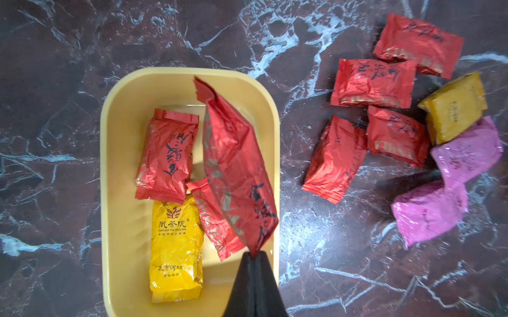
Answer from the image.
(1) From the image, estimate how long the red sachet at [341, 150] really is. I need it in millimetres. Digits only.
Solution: 99
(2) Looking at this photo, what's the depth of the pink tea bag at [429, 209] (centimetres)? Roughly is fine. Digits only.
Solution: 22
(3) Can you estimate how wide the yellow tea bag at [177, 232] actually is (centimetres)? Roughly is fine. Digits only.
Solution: 5
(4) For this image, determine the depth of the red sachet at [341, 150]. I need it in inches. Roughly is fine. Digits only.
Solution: 9
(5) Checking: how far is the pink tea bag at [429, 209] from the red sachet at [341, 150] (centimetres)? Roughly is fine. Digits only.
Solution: 13
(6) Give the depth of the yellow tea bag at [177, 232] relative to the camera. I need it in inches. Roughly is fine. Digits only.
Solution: 8
